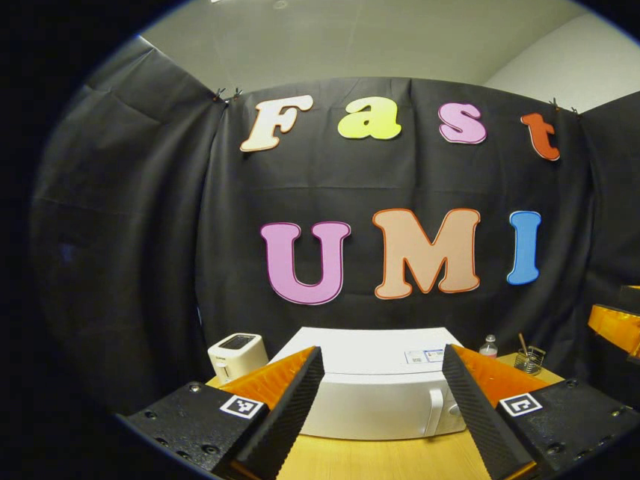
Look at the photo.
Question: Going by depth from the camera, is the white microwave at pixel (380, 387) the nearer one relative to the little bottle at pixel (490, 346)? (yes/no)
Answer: yes

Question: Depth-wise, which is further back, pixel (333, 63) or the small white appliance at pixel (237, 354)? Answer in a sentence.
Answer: Comparing the small white appliance at pixel (237, 354) and pixel (333, 63), the more distant object is pixel (333, 63).

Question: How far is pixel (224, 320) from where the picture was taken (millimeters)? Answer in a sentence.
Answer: From the viewpoint of this photo, pixel (224, 320) is 811 mm away.

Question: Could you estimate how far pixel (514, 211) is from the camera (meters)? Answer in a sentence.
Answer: Relative to the camera, pixel (514, 211) sits at a depth of 0.592 m.

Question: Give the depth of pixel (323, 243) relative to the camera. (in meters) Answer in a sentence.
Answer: Pixel (323, 243) has a depth from the camera of 0.733 m.

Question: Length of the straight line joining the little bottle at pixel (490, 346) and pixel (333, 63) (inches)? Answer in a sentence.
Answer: Between the little bottle at pixel (490, 346) and pixel (333, 63), the distance is 63.8 in.

